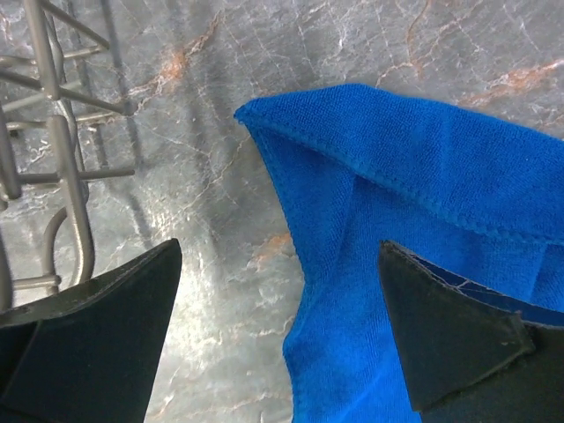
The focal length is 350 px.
sideways move needed to align with the blue cloth at x=414, y=221, in centimeters? Leave out the unit. Count right as positive. 6.6
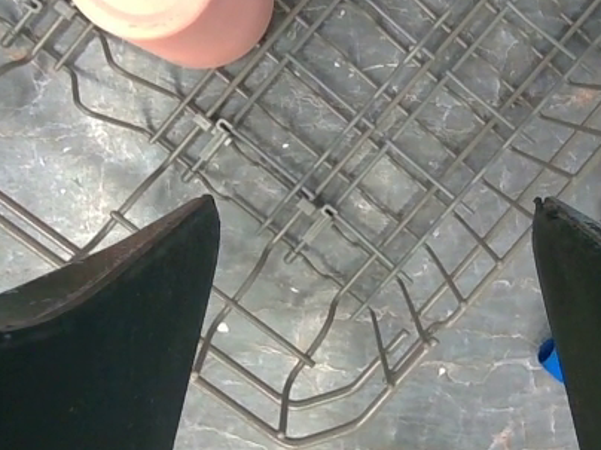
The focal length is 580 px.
sideways move needed to align with the rack at x=500, y=76, in centimeters? Leave out the unit. Count right as positive. 8.2
